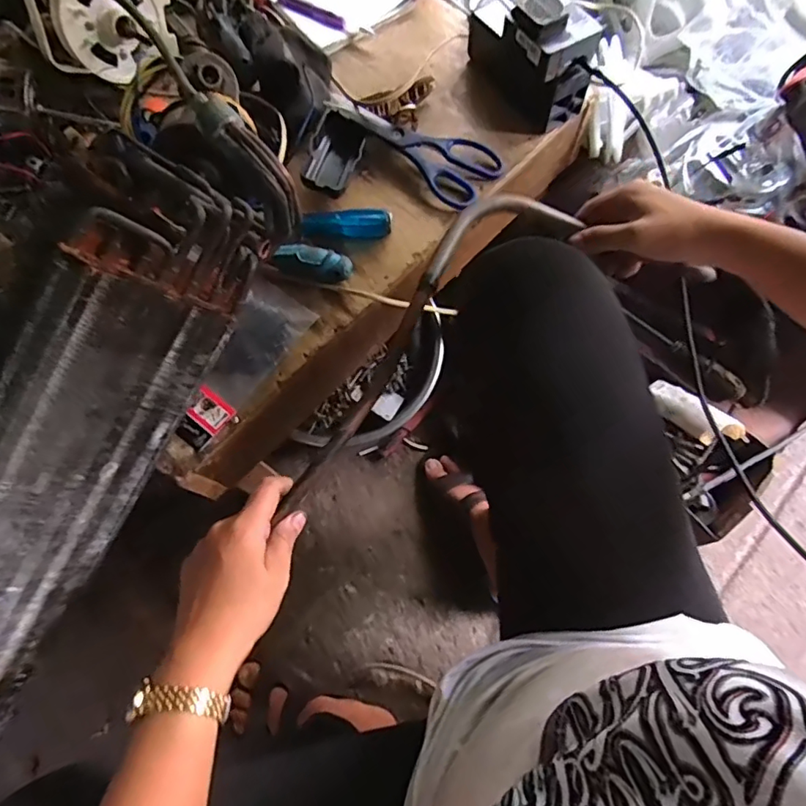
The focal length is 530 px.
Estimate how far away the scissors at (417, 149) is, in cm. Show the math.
Opposite edges: (333, 94), (468, 206)
Real size parallel to the image plane ≈ 19.4 cm
Size in the image = sqrt((468 - 333)^2 + (206 - 94)^2) = 175 px
Depth = focal length * real size / size in the image = 530 * 19.4 / 175 = 58.8 cm
